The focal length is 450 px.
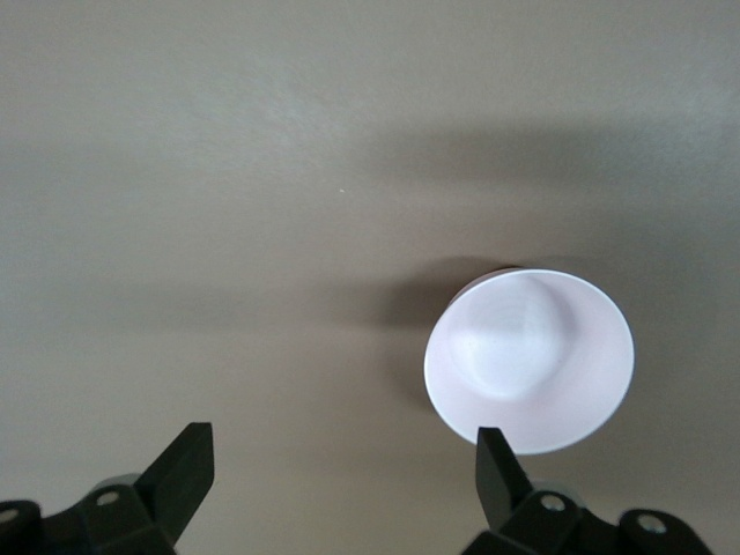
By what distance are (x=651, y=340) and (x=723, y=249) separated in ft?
0.228

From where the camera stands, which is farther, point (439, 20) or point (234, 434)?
point (234, 434)

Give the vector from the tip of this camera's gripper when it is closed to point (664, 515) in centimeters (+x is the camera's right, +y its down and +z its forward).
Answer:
(7.4, -1.1, -6.7)

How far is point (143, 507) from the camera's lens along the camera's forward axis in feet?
0.347

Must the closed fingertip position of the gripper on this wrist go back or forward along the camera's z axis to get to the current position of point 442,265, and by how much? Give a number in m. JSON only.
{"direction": "forward", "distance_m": 0.124}

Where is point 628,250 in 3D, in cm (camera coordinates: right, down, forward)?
(15.8, -2.0, 27.6)

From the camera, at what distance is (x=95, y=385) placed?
0.333 m

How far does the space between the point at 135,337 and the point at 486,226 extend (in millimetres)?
255

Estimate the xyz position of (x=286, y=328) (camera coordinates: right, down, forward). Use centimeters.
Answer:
(-6.0, 3.2, 30.8)

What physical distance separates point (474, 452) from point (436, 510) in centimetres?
5.8

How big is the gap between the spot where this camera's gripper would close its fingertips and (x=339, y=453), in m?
0.181

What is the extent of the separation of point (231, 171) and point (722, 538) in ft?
1.418

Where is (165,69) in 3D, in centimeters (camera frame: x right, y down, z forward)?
(-12.5, -12.8, 26.8)

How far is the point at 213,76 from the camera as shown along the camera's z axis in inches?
10.50

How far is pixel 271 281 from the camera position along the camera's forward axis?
0.300 meters

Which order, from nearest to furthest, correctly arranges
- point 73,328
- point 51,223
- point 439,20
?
point 439,20 → point 51,223 → point 73,328

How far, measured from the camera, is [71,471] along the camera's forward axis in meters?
0.357

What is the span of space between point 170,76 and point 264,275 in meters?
0.133

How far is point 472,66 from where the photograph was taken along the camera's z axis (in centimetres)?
25.5

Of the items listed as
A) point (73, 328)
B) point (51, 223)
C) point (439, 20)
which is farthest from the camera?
point (73, 328)

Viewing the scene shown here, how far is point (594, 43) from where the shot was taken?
247 mm

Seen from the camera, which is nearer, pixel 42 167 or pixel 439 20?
pixel 439 20

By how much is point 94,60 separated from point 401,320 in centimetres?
24.9

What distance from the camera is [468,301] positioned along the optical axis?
291 mm

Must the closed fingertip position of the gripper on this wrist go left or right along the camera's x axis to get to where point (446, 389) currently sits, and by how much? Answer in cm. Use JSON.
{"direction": "right", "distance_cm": 5.7}

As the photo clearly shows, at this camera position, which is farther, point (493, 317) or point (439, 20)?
point (493, 317)

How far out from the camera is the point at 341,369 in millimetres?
313
